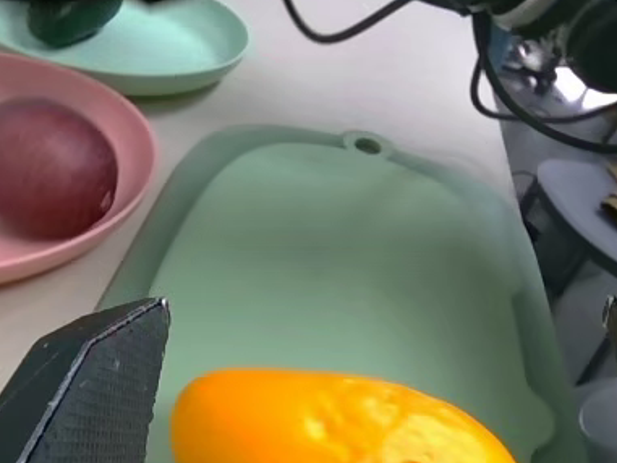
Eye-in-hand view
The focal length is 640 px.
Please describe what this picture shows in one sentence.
A glossy orange-yellow object lies over a green cutting board on a pale table, beside a pink dish holding a round dark red object and a mint plate holding a dark green item, with a dark gripper finger and black cables also in view.
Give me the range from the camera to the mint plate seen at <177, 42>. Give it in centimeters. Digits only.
49
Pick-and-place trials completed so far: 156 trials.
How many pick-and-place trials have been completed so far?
A total of 156 trials have been completed so far.
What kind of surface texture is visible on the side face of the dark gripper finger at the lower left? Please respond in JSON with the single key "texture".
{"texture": "fine ridged grid"}
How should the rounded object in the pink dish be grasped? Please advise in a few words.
Gently, around its sides.
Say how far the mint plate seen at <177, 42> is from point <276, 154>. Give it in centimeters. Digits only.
16
